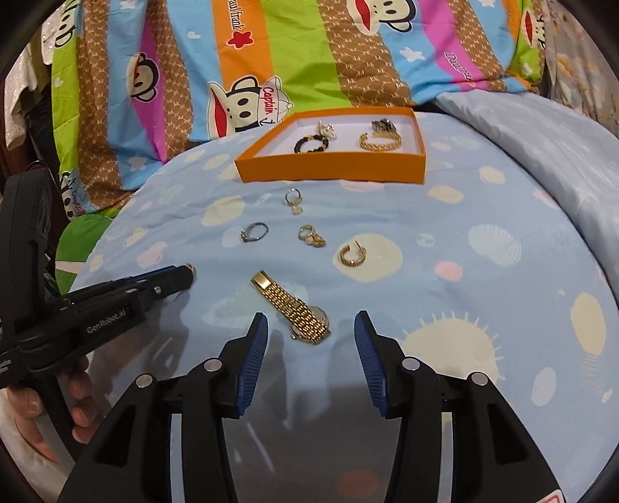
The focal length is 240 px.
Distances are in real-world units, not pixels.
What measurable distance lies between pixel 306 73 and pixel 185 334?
1.891 ft

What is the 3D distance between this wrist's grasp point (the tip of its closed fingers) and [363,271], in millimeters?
52

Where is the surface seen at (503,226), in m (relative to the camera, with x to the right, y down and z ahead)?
(0.163, -0.029, 0.153)

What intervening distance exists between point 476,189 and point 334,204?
14.8 centimetres

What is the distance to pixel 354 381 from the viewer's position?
0.112 meters

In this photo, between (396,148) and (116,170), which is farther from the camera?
(116,170)

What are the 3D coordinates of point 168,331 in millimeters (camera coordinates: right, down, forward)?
(-109, 54, 155)

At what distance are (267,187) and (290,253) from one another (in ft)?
0.358

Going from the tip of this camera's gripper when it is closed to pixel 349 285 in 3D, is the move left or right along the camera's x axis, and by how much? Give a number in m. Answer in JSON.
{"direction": "right", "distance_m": 0.023}

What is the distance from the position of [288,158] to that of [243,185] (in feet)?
0.229

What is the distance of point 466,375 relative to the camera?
0.319ft

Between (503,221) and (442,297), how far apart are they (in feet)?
0.352

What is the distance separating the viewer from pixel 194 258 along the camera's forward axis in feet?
0.667

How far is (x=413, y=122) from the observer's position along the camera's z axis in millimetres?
293

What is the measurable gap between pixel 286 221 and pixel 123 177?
632 mm

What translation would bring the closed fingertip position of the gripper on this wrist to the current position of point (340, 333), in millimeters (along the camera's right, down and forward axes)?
(16, 5, 2)

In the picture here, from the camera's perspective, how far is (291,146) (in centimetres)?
32.7

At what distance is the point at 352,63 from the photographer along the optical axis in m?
0.413

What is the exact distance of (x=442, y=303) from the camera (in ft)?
0.419

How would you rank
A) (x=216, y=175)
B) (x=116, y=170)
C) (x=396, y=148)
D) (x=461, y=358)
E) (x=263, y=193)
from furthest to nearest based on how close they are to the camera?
1. (x=116, y=170)
2. (x=216, y=175)
3. (x=396, y=148)
4. (x=263, y=193)
5. (x=461, y=358)

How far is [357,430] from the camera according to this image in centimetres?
9.5

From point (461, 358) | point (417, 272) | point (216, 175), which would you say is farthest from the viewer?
point (216, 175)

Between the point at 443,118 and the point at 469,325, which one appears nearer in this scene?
the point at 469,325

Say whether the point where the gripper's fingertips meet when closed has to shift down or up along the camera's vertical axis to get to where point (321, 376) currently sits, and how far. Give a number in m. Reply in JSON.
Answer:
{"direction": "down", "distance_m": 0.025}

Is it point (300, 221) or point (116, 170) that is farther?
point (116, 170)

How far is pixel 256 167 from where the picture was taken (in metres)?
0.252

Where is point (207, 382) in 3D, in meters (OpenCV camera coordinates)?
(-0.034, 0.040, 0.066)
